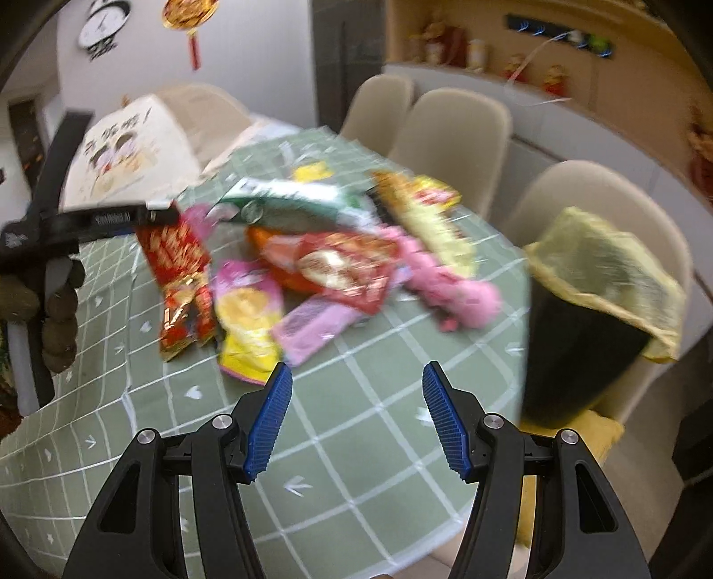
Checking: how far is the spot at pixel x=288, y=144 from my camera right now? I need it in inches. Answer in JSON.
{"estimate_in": 21.7}

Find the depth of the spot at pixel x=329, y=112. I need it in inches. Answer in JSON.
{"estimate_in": 64.0}

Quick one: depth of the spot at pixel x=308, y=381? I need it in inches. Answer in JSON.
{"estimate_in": 7.8}

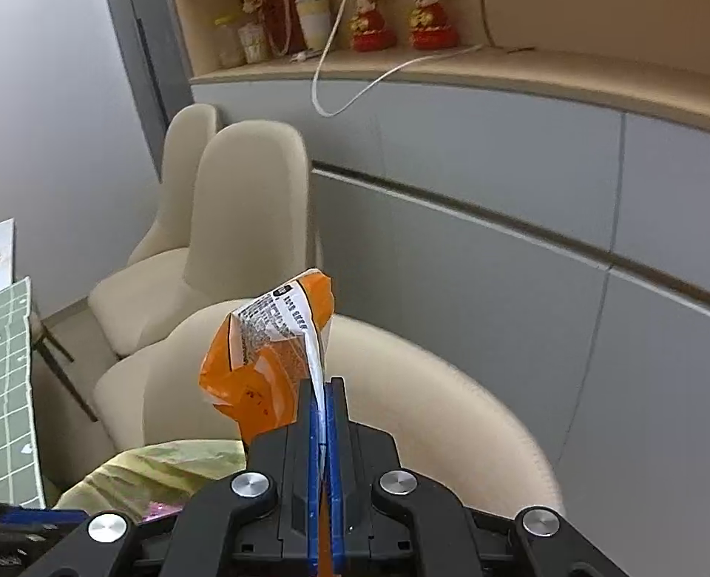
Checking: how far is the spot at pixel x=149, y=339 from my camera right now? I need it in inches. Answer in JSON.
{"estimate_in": 42.4}

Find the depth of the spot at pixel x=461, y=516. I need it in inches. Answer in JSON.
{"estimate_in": 2.8}

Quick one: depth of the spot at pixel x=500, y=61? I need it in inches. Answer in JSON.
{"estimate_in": 24.1}

